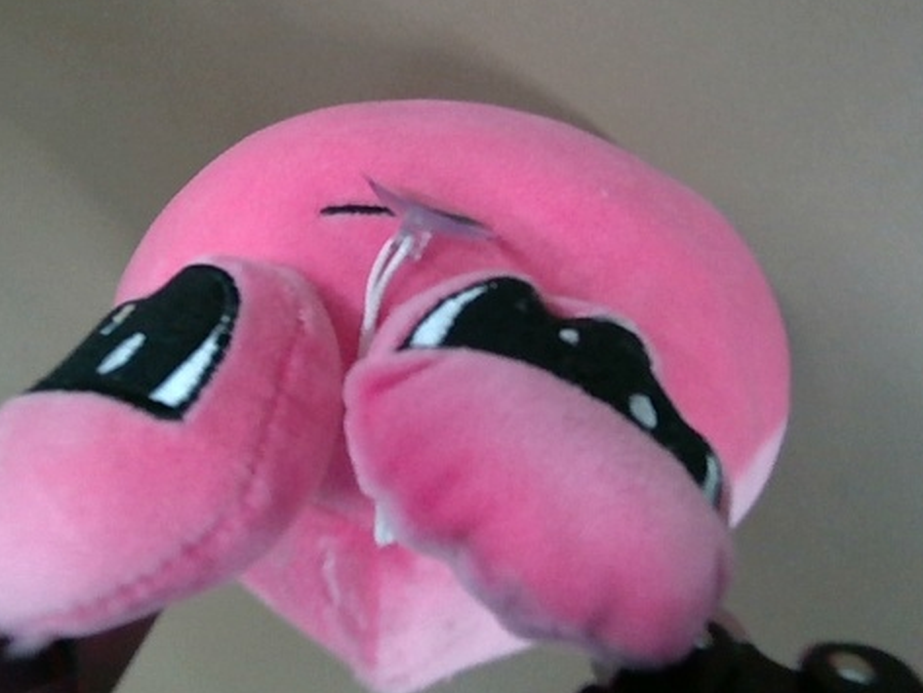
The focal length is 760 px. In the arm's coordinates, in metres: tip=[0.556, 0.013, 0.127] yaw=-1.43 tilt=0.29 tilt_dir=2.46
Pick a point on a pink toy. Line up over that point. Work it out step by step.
Pink toy: pixel (432, 373)
Going straight down, the gripper lands at: (384, 515)
Offset right in the picture ≈ 0.017 m
Offset up in the picture ≈ 0.049 m
Picture right, in the arm's axes = (cos(yaw), sin(yaw)) = (cos(-1.43), sin(-1.43)) = (0.140, -0.990)
Picture up, in the arm's axes = (-sin(yaw), cos(yaw)) = (0.990, 0.140)
Move = offset right × picture right + offset up × picture up = 0.017 × (0.140, -0.990) + 0.049 × (0.990, 0.140) = (0.051, -0.010) m
Goal = tip + move = (0.556, 0.013) + (0.051, -0.010) = (0.607, 0.003) m
Distance to move = √(0.051² + (-0.010)²) = 0.052 m
Lined up before the move (within 0.02 m)? 0.052 ≥ 0.02, so no
